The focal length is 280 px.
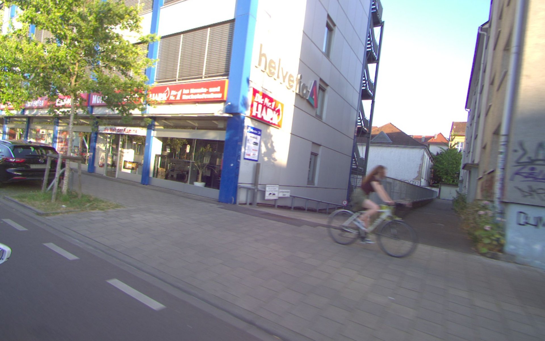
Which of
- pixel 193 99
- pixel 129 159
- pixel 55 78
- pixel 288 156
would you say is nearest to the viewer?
pixel 55 78

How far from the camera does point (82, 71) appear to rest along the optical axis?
7749 mm

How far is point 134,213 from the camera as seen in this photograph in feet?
23.3

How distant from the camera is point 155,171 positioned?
509 inches

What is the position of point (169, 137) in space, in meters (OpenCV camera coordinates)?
(-4.55, -1.72, 12.21)

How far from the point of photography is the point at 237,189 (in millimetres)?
10002

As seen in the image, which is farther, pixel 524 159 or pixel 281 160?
pixel 281 160

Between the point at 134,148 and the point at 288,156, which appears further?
the point at 134,148

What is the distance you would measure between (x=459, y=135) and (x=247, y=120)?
75888mm

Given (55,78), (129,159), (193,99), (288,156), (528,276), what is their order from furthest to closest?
(129,159) > (288,156) > (193,99) > (55,78) > (528,276)

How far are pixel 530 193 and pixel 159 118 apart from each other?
13169 mm

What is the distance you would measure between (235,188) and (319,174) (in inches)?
291

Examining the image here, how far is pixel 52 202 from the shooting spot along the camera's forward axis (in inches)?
281

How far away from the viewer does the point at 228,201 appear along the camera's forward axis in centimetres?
988

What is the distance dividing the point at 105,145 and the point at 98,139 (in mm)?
444

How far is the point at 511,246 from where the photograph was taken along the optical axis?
591 centimetres

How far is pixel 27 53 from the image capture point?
576 centimetres

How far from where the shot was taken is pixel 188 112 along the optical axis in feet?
36.5

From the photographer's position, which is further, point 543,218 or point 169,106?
point 169,106

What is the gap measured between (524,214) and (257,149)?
25.8 ft

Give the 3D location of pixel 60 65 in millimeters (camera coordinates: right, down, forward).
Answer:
(-5257, -2674, 6899)

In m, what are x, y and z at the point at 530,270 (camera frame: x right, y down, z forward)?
(5.03, 1.74, 5.50)

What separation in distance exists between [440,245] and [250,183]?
6.43 meters
